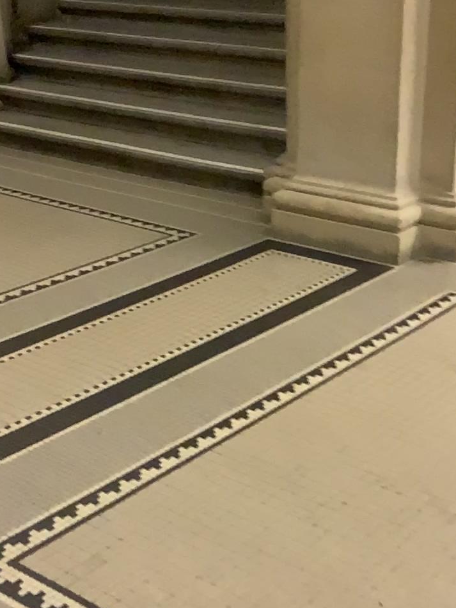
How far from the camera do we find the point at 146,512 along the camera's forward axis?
267cm

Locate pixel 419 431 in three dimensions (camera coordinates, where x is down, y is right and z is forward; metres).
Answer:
(0.38, 0.57, 3.03)

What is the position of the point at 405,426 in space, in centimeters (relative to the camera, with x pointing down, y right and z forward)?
(37, 54, 306)

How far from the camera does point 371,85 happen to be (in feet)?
14.5

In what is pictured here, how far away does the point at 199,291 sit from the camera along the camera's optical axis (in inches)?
166

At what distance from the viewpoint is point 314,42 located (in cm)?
458

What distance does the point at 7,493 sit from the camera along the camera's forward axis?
2780mm

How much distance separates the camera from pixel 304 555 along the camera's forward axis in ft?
8.09

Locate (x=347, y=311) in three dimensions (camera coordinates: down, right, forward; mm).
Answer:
(28, 465, 3959)

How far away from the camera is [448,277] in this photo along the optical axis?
14.1 ft

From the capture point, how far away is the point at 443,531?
2.54m

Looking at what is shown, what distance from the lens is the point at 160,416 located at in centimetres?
317
